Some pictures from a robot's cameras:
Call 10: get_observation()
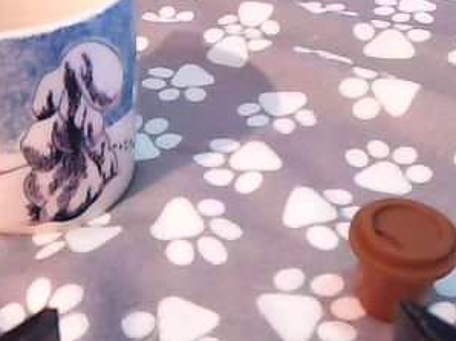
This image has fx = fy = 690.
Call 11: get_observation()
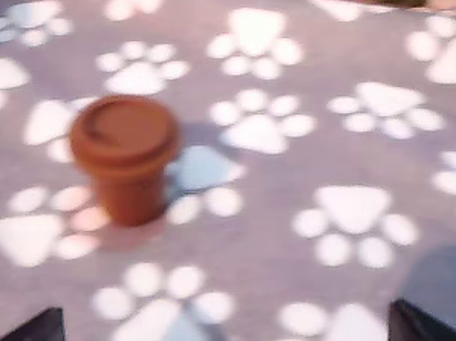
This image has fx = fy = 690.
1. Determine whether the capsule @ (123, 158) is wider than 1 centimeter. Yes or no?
Yes.
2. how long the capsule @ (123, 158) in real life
3.6 centimeters.
